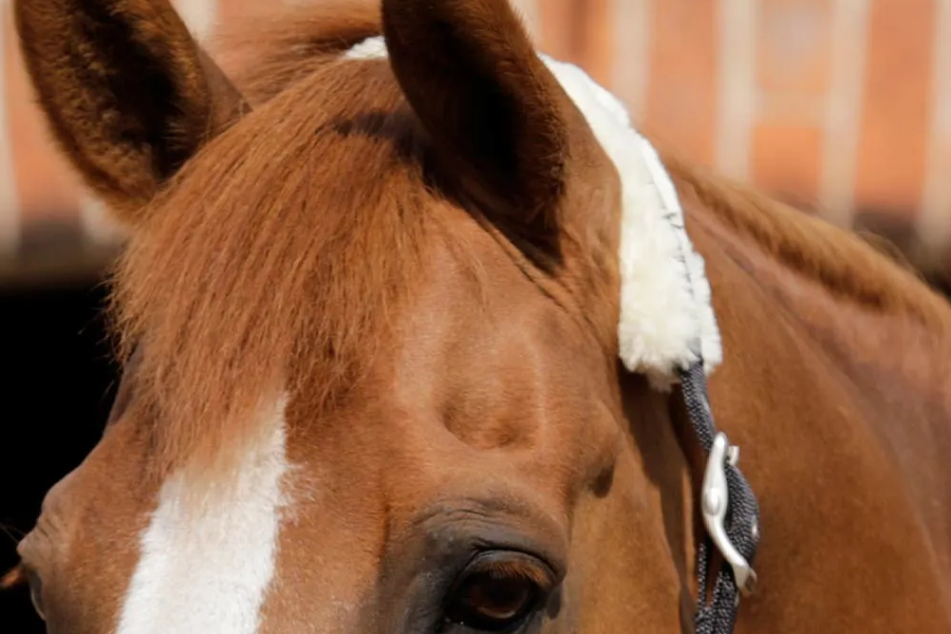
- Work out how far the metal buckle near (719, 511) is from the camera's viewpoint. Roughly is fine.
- About 1.47 metres.
